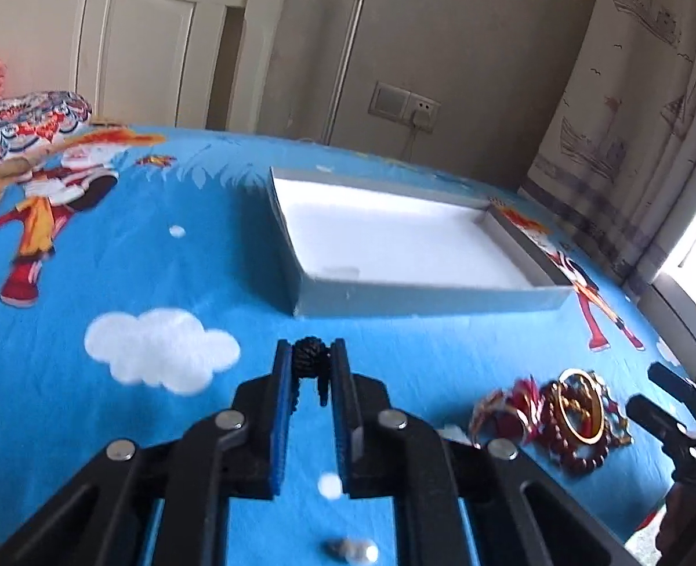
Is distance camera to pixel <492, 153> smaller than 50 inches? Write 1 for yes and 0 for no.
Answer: 1
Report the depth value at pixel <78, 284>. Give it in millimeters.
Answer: Maybe 186 millimeters.
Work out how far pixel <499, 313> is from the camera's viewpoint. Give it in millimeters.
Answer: The depth is 300 millimeters.
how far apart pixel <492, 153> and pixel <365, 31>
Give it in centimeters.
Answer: They're about 47.7 centimeters apart.
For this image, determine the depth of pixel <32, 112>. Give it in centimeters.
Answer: Looks like 39.9 centimeters.
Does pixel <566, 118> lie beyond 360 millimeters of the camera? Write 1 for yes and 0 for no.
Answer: 1
